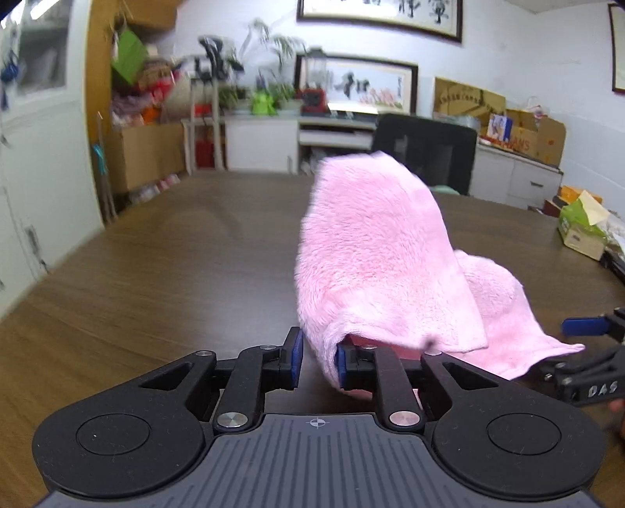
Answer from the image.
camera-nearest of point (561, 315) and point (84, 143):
point (561, 315)
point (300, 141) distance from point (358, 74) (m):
0.74
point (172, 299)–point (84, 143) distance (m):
1.04
